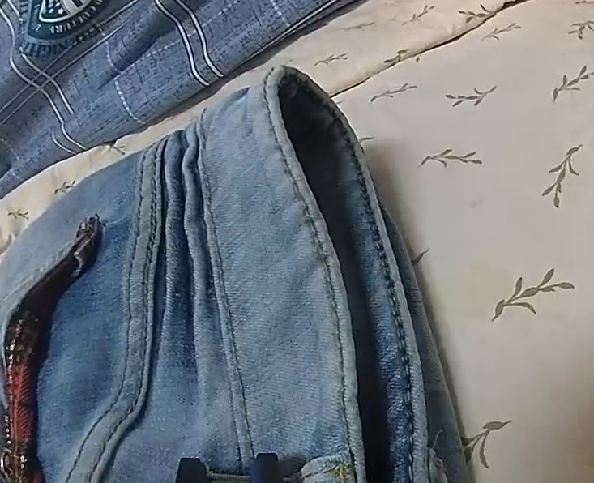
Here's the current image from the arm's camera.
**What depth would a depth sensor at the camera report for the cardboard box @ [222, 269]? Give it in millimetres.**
I can't find the cardboard box in this picture.

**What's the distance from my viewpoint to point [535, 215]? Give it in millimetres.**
159 millimeters, roughly.

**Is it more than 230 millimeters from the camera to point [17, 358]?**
Nope

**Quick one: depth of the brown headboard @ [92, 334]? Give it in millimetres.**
I can't spot any brown headboard.

